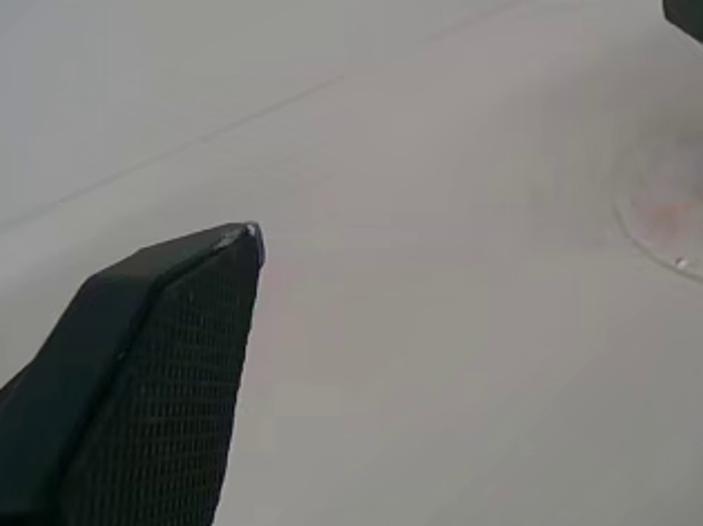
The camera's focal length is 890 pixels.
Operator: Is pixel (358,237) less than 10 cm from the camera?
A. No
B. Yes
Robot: A. No
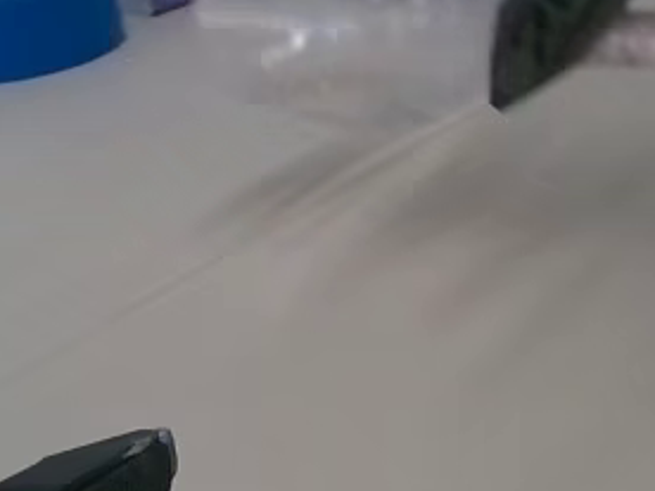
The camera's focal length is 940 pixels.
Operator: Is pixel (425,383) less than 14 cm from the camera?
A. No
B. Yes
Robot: A. No
